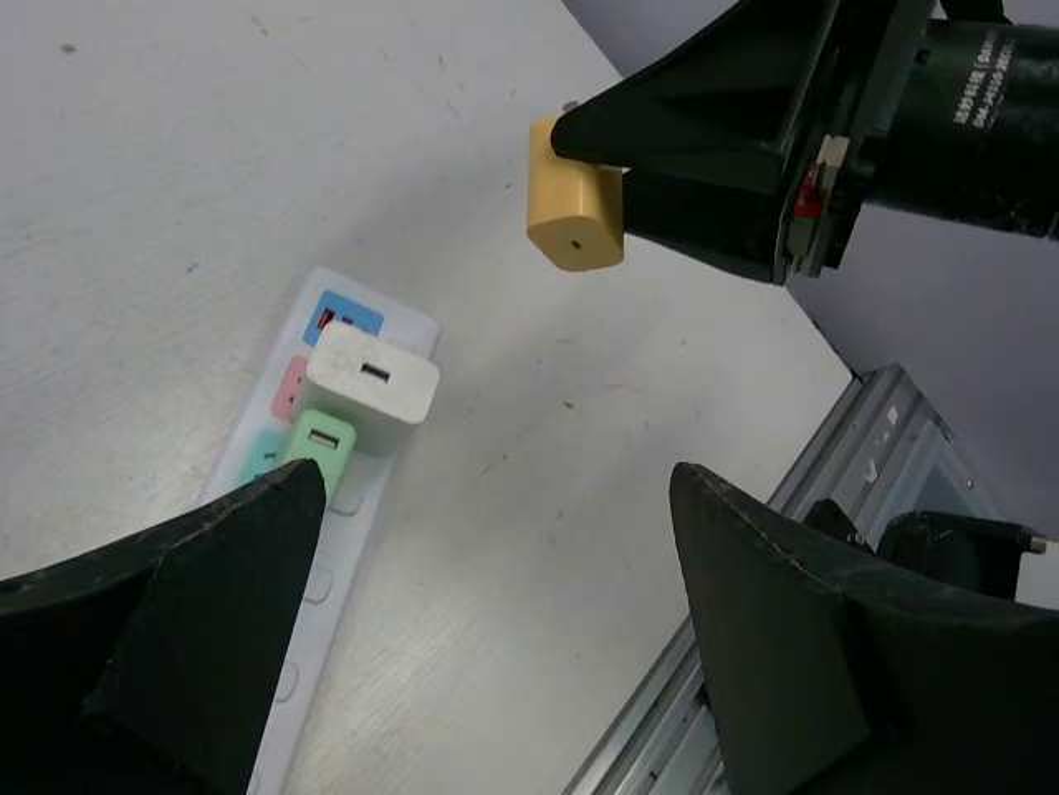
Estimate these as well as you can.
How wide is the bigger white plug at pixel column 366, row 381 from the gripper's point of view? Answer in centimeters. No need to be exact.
About 5 centimeters

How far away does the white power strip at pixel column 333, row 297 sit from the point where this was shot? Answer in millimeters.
About 343 millimeters

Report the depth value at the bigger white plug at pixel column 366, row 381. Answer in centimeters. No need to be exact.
About 28 centimeters

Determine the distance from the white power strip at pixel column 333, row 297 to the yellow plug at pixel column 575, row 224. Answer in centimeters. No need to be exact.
About 17 centimeters

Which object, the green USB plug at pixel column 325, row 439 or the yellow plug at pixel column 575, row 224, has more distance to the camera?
The green USB plug

